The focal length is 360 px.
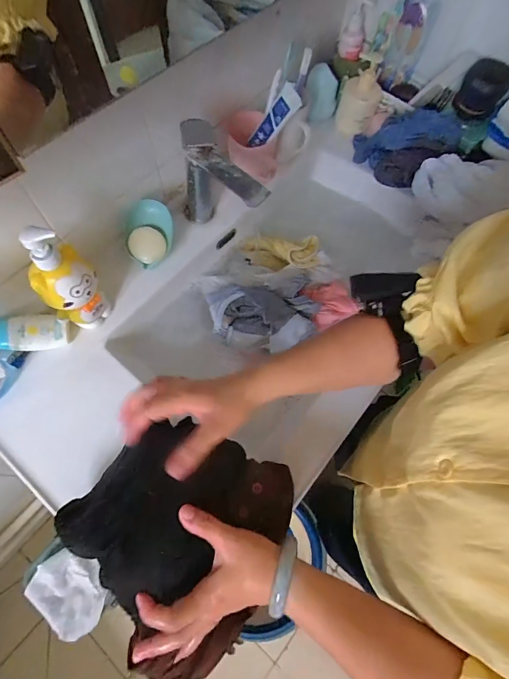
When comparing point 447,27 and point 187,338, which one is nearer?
point 187,338

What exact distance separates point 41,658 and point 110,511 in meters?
1.14

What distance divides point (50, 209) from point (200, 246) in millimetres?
265

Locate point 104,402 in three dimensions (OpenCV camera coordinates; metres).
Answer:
(-0.221, 0.092, 0.530)

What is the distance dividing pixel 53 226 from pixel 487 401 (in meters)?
0.56

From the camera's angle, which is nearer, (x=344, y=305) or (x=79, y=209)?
(x=79, y=209)

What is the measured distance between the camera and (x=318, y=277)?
69.2 cm

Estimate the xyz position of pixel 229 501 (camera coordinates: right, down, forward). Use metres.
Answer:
(-0.028, 0.184, 0.410)

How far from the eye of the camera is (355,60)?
735 mm

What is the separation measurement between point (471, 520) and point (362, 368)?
178 mm

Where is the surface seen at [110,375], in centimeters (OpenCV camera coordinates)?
(-22.1, 5.5, 55.5)

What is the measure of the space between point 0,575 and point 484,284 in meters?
1.46

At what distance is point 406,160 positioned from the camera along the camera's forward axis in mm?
693

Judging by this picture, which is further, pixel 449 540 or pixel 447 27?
pixel 447 27

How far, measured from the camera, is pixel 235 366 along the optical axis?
634mm

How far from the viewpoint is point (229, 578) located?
0.35 m

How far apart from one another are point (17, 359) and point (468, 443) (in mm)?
590

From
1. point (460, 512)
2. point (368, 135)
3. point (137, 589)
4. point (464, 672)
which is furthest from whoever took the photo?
point (368, 135)

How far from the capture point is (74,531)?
0.40m

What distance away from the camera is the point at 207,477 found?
0.42m

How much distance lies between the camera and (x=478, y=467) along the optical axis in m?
0.24

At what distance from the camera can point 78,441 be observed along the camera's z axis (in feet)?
1.64

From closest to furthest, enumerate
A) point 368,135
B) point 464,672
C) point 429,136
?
point 464,672 → point 429,136 → point 368,135
